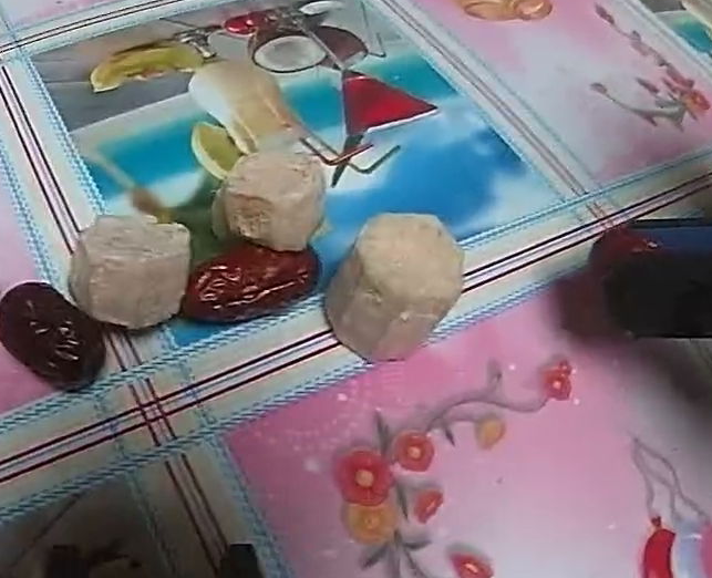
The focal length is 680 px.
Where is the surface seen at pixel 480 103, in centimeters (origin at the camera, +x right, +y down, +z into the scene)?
(4.4, -6.2, 22.5)

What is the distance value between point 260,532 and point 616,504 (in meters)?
0.08

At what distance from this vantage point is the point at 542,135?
0.22m

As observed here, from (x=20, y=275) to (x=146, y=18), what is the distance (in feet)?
0.39

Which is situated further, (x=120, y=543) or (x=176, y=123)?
(x=176, y=123)

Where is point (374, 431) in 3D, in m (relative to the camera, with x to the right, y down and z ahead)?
(0.005, 0.030, 0.146)

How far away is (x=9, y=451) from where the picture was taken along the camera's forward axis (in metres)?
0.13

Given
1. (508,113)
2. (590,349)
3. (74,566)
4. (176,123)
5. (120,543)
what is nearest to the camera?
(74,566)

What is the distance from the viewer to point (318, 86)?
0.21 m

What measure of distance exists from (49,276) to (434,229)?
3.62 inches

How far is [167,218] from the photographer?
17.1 cm

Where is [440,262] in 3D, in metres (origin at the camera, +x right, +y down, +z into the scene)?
(0.018, -0.006, 0.145)

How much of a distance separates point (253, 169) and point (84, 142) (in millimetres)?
68

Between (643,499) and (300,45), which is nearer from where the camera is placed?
(643,499)

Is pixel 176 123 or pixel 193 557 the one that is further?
pixel 176 123

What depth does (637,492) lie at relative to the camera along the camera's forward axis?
150 millimetres

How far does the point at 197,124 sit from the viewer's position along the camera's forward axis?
0.638 feet

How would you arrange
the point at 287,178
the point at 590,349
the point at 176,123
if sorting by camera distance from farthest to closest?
the point at 176,123, the point at 590,349, the point at 287,178

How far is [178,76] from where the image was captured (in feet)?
0.68

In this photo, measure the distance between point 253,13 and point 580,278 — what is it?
0.14 m

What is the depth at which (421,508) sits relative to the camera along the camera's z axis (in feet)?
0.45

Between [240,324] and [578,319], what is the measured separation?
0.294ft

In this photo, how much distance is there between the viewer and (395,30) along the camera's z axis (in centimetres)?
24.3
